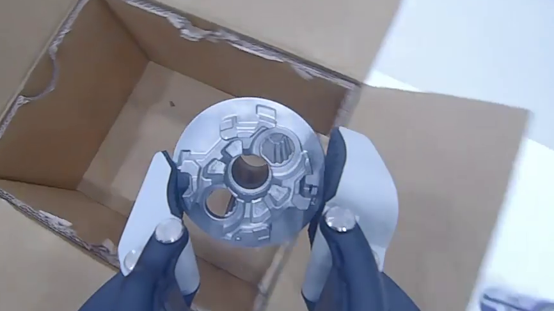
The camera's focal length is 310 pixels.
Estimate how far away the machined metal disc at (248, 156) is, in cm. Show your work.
Physical size ~ 5.6 cm
Edge pixels: (248, 97), (248, 247)
Size in pixels = 247 - 97 = 150 px
Depth = focal length * physical size / size in pixels = 310 * 5.6 / 150 = 11.6 cm
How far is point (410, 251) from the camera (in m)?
0.18
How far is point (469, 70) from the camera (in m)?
1.07
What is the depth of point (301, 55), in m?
0.27
